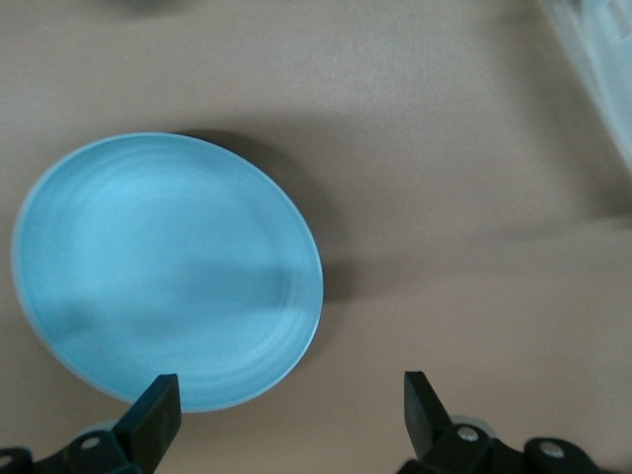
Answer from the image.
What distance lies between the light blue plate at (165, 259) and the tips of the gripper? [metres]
0.150
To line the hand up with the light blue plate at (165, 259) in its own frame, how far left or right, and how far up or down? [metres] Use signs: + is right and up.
(-0.096, 0.033)
